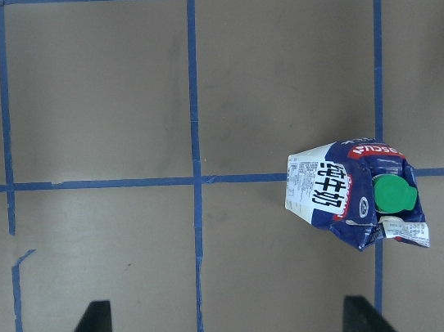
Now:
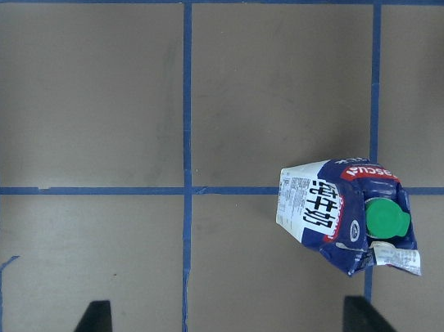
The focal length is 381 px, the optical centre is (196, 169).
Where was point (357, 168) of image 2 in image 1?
[363, 147]
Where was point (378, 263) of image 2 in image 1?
[388, 236]
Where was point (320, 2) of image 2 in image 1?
out of view
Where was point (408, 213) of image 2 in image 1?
[415, 187]
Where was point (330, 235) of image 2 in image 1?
[340, 214]
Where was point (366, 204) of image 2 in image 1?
[374, 181]
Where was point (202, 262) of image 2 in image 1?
[214, 250]
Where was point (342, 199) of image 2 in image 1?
[350, 179]
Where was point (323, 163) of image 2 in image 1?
[330, 145]
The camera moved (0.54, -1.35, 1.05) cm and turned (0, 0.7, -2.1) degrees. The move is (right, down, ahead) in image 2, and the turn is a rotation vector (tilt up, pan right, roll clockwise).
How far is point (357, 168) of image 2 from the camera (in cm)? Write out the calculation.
Same point in image 1: (363, 147)
Lens distortion: small
Corrected for the turn = (363, 147) rotated by (0, -0.7, 2.1) degrees = (358, 153)
Disparity in y = 153 - 168 = -15 px
Pixels from centre = 153 - 169 = -16 px
Depth = (focal length * move down - pixels from centre * move ahead) / disparity = (381 * (-1.35) - (-16) * 1.05) / (-15) = (-514.35 - (-16.8)) / (-15) = -497.55 / (-15) = 33.2 cm
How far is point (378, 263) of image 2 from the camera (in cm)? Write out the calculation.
Same point in image 1: (388, 236)
Lens distortion: small
Corrected for the turn = (388, 236) rotated by (0, -0.7, 2.1) degrees = (380, 242)
Disparity in y = 242 - 263 = -21 px
Pixels from centre = 242 - 169 = 73 px
Depth = (focal length * move down - pixels from centre * move ahead) / disparity = (381 * (-1.35) - 73 * 1.05) / (-21) = (-514.35 - 76.65) / (-21) = -591 / (-21) = 28.1 cm
